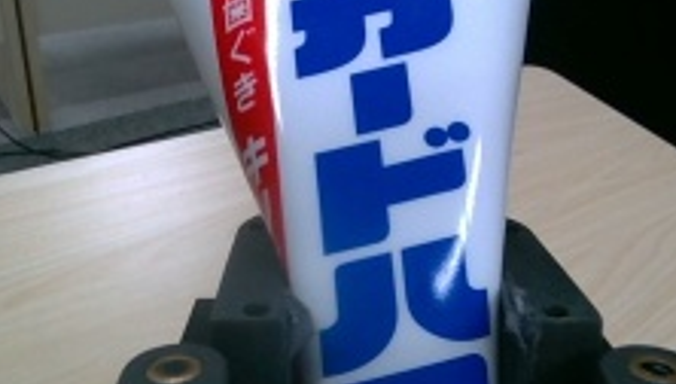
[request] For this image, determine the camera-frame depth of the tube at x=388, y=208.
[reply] 80 mm
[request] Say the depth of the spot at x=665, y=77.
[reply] 995 mm
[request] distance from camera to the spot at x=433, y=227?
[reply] 80 mm
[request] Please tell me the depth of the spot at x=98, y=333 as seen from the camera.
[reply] 332 mm
